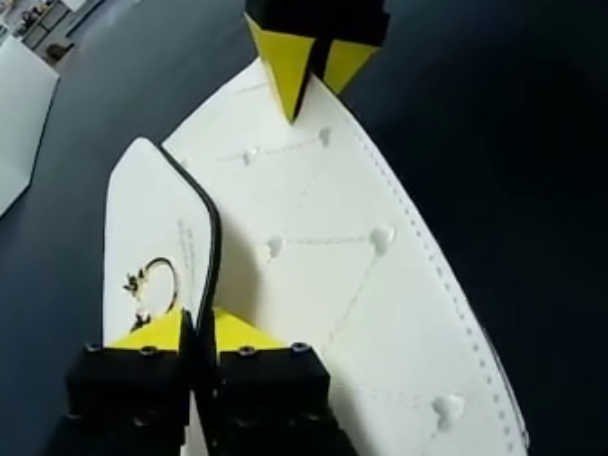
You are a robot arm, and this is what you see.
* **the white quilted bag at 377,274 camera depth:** 4.4 inches
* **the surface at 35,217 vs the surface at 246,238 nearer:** the surface at 246,238
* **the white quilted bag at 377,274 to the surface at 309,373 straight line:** 1.5 inches
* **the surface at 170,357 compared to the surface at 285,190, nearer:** the surface at 170,357
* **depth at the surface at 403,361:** 4.0 inches
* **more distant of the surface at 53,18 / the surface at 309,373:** the surface at 53,18
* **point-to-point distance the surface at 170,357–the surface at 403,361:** 2.4 inches
